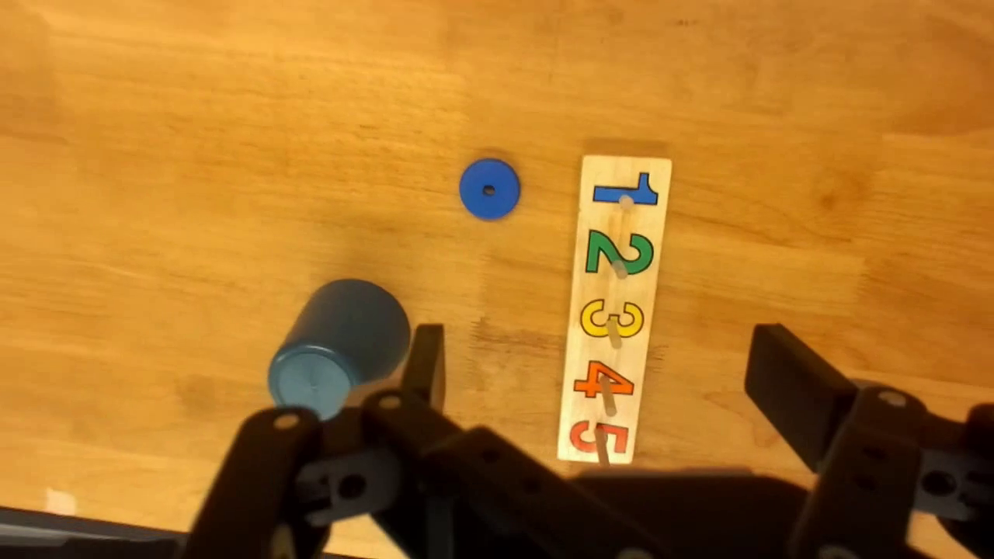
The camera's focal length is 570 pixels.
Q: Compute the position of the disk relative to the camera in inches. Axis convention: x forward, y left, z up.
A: (14.4, 0.2, 1.9)
